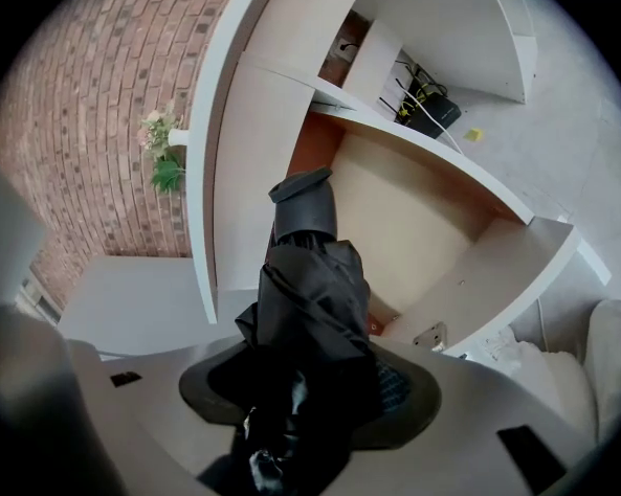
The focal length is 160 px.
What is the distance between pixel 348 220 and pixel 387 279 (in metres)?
0.133

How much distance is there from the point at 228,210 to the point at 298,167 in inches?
5.23

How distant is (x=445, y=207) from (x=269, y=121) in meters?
0.245

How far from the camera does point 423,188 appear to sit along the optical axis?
0.198 meters

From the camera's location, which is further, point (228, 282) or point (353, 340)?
point (228, 282)

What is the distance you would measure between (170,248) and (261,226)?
0.818 m

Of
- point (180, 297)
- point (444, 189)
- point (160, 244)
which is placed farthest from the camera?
point (160, 244)

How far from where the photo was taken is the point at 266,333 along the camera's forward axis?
80mm

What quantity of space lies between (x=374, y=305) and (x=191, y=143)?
0.358 meters

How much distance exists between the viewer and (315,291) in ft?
0.274

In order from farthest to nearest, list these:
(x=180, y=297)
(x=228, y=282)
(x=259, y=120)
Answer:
(x=180, y=297), (x=228, y=282), (x=259, y=120)

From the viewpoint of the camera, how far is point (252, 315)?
0.094 m

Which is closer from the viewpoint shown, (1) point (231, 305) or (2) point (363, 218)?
(2) point (363, 218)

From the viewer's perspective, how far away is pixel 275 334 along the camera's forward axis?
0.255ft

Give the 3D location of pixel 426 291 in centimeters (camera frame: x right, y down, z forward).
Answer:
(19.5, 7.1, 22.6)

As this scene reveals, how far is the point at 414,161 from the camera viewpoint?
0.194 m

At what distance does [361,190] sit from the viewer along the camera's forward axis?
262mm

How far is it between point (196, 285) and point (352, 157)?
28.50 inches

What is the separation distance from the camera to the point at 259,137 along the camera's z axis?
12.3 centimetres

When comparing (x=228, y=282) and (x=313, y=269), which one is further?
(x=228, y=282)

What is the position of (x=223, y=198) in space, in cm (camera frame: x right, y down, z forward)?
(-9.0, -5.2, 14.8)

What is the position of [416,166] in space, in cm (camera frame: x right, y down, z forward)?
(15.5, -12.1, 19.6)

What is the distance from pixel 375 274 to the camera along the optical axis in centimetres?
28.3
